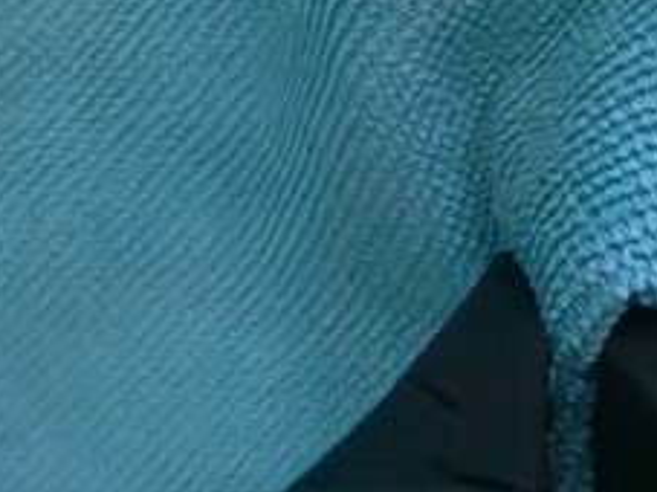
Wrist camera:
Where along the depth axis is point (154, 215), counting from the camera? A rough figure will do.
Around 14 centimeters.
Guess how far point (594, 371) is from the lens. A rough figure will do.
9 centimeters, roughly.
Distance, point (655, 140) to point (154, 215)? A rough figure will do.
Around 8 centimeters, point to point.
